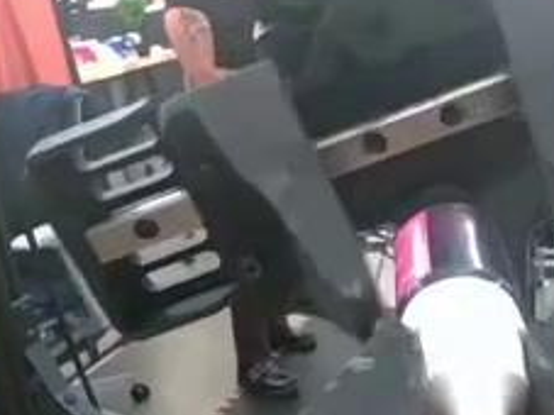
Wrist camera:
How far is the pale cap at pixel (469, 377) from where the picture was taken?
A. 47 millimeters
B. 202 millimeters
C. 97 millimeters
C.
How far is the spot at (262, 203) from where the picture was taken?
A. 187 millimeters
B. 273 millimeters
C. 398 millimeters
A.
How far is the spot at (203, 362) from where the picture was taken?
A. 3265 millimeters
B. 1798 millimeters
A.
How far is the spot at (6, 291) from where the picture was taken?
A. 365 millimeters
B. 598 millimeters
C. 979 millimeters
B.
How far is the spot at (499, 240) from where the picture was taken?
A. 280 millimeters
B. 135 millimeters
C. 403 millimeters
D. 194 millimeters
B.
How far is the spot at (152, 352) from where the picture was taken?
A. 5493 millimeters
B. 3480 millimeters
B.
